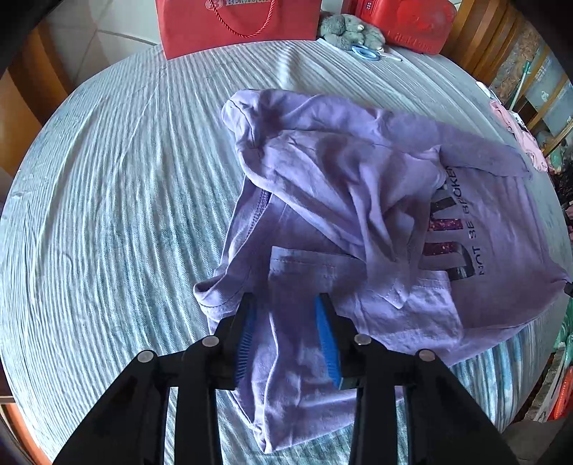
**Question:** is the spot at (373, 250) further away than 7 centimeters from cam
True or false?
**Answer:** True

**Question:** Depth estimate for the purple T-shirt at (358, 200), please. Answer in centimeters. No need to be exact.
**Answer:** 14 centimeters

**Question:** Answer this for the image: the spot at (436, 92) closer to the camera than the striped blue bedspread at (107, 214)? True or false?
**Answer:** False

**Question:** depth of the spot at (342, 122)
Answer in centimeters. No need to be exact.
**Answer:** 17 centimeters

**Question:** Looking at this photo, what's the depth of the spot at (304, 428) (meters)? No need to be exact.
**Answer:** 0.10 meters

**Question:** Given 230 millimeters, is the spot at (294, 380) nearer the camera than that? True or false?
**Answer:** True

